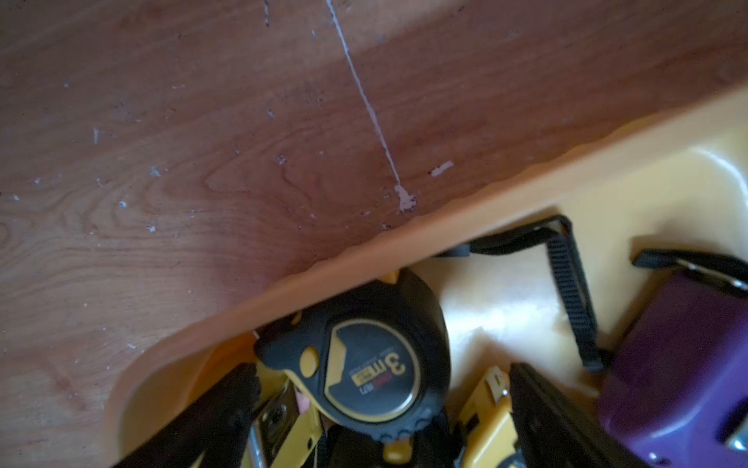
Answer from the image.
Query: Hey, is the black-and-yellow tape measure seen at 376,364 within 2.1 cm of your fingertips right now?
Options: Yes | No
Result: Yes
